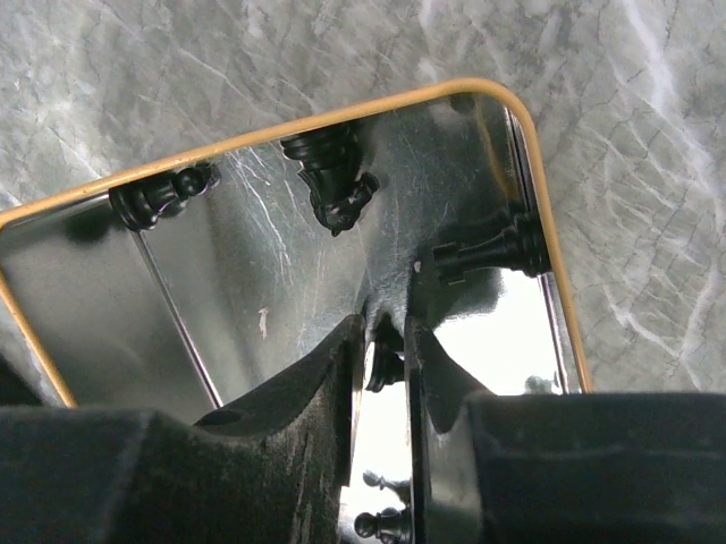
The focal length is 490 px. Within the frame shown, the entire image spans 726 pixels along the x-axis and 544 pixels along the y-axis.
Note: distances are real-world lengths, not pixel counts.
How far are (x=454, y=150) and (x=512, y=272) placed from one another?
39mm

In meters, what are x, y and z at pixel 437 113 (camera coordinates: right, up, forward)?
(0.019, 0.041, 0.126)

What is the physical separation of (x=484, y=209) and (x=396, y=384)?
65 millimetres

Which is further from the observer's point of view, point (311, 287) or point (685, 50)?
point (311, 287)

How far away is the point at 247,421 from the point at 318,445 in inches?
0.94

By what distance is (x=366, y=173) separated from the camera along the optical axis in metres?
0.135

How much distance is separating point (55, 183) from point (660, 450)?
0.572ft

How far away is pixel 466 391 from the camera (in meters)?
0.089

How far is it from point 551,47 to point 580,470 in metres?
0.114

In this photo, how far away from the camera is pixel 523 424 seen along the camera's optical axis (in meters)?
0.035

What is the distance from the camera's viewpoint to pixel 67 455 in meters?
0.034

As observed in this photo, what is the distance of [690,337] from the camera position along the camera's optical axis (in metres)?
0.138

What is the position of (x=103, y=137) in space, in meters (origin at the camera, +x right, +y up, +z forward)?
(-0.075, 0.039, 0.148)

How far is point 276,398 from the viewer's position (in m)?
0.090

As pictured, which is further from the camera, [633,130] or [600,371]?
[600,371]

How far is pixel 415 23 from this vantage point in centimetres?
12.1

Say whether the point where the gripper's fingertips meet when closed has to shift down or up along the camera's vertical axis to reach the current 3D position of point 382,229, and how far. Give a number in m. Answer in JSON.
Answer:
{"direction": "up", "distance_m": 0.030}

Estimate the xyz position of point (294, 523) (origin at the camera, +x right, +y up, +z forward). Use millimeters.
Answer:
(-10, -39, 76)

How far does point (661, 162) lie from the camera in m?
0.121

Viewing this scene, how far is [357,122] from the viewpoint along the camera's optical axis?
0.428ft

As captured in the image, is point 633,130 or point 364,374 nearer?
point 633,130

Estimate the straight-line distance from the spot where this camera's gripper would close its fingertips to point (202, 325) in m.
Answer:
0.060

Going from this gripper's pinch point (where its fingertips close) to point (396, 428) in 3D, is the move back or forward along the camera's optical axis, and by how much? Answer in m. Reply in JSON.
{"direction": "forward", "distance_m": 0.019}

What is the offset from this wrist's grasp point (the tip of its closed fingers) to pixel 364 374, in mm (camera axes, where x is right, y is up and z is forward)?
(-6, -15, 11)

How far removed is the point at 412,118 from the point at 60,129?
103 mm
